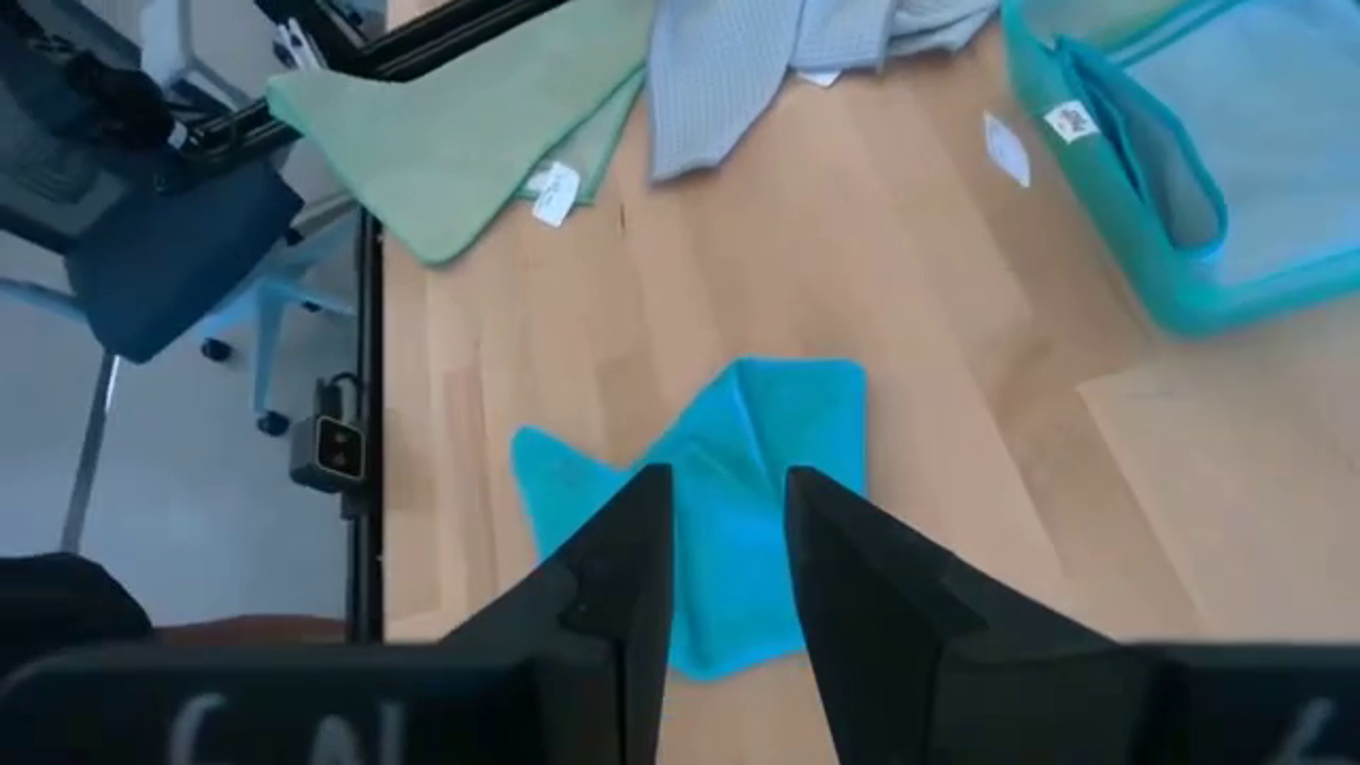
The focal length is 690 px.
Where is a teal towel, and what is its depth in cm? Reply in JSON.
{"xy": [772, 417], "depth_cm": 44.0}
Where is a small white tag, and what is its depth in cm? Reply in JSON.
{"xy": [555, 200], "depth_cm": 58.4}
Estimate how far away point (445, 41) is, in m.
0.715
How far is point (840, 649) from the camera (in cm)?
8.3
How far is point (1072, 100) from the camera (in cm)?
38.7
